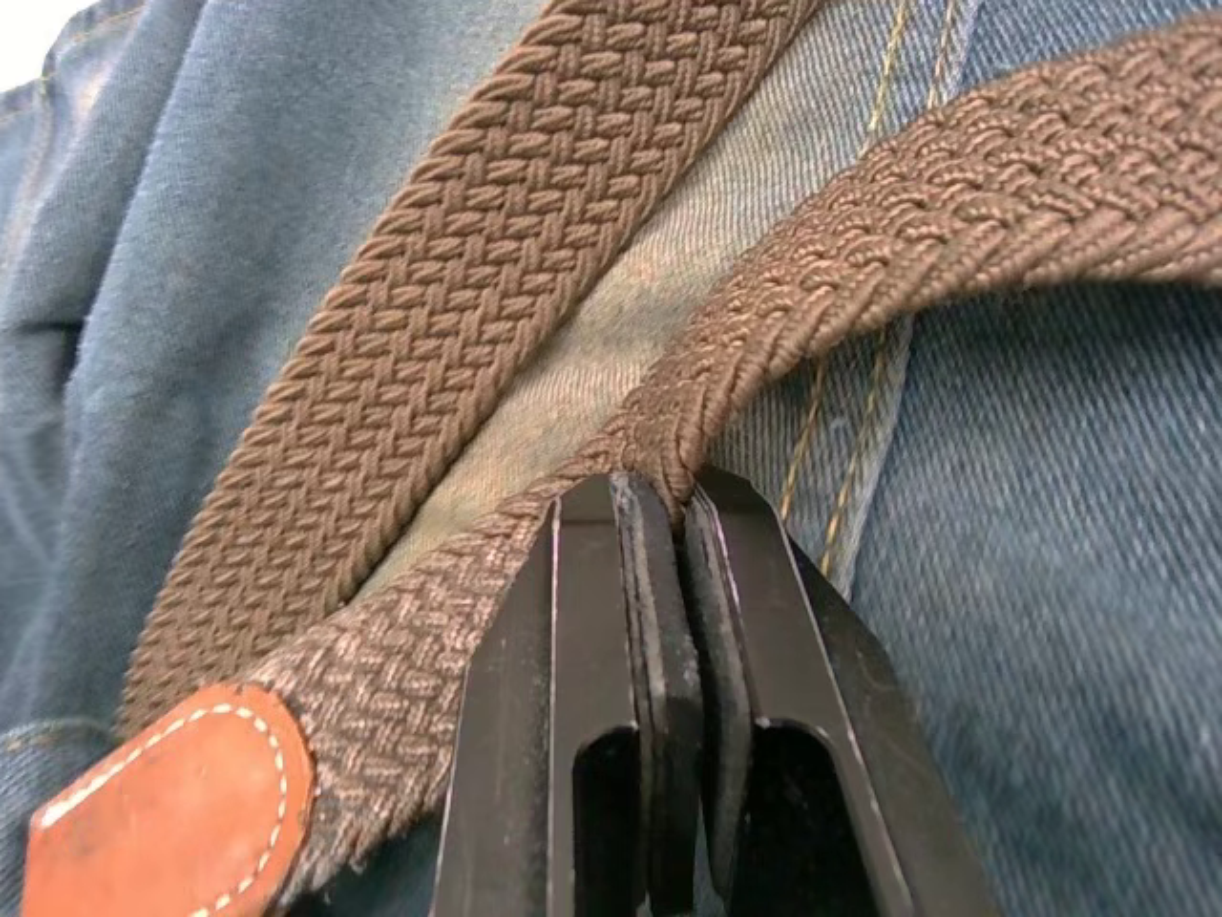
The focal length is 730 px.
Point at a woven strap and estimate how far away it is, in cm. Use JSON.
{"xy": [608, 96], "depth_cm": 11.0}
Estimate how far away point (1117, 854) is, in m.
0.070
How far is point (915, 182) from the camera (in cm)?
7.5
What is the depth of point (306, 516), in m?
0.124
